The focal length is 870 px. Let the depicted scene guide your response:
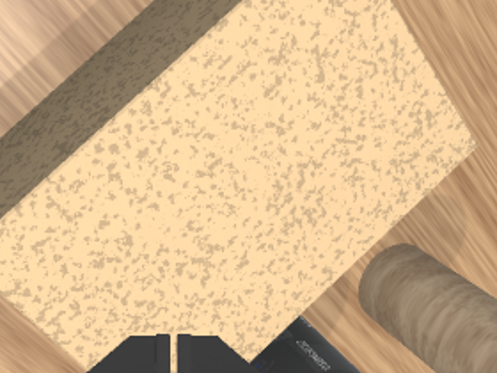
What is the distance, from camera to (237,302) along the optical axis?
0.910ft

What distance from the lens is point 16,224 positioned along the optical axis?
235 millimetres

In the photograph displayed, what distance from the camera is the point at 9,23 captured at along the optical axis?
266mm

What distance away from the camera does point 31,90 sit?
276 mm

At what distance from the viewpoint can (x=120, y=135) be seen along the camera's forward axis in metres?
0.240

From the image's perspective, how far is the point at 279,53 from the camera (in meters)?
0.254

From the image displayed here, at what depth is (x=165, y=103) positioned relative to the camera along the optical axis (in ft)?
0.797
